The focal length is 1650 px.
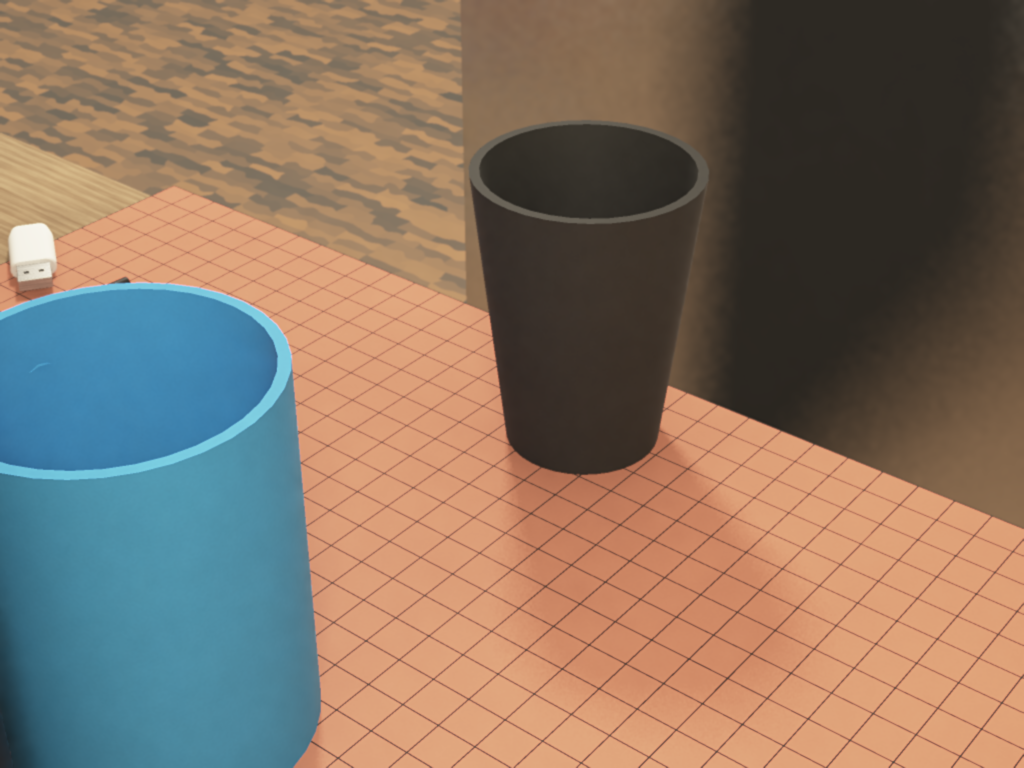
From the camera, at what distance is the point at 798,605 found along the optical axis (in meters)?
0.45

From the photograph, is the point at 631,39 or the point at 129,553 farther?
the point at 631,39

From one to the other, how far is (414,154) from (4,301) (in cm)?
191.0

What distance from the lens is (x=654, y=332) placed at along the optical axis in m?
0.47

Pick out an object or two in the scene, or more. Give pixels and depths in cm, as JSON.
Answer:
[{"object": "cup", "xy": [586, 283], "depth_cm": 45.4}]

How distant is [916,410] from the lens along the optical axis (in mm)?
905

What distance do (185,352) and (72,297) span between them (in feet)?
0.10

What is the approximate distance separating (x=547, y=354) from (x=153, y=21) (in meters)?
2.64

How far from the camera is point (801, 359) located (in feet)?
3.09

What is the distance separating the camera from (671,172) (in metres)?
0.49

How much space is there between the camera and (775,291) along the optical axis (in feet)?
3.06

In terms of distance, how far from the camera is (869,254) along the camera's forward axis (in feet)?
2.89

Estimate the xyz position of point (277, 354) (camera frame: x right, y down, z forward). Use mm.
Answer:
(-52, -7, 365)

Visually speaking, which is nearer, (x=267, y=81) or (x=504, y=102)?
(x=504, y=102)

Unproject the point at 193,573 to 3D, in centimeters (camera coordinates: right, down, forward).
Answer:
(-6.7, 4.0, 34.6)

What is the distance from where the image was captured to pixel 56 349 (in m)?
0.39

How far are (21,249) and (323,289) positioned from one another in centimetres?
11.4

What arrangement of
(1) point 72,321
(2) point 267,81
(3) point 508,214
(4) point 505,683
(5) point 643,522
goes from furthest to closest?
1. (2) point 267,81
2. (5) point 643,522
3. (3) point 508,214
4. (4) point 505,683
5. (1) point 72,321
